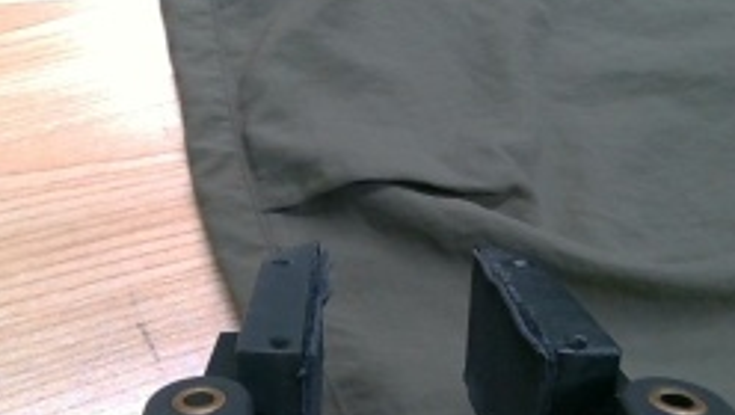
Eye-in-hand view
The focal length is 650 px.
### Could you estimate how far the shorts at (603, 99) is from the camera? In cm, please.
~21cm

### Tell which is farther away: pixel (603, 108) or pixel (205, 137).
Pixel (603, 108)

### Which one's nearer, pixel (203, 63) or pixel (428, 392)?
Pixel (428, 392)

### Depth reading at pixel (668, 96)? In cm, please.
~21cm

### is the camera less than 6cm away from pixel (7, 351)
No

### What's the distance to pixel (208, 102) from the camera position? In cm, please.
~18cm

